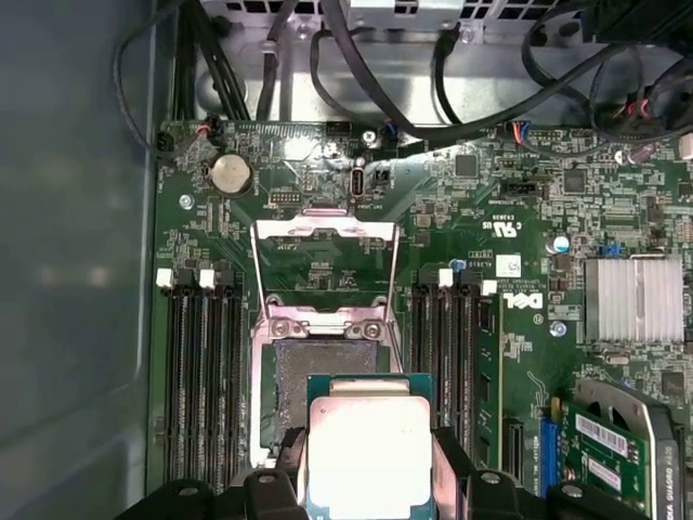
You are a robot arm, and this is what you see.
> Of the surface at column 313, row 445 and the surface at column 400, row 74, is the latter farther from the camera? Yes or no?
yes
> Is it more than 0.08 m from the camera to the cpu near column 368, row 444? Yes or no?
yes
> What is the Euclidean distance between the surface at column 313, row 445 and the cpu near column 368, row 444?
0.019 m
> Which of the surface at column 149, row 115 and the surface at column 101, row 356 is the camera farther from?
the surface at column 149, row 115
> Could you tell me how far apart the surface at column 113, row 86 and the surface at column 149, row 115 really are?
0.034 m
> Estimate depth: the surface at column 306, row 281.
0.225 m
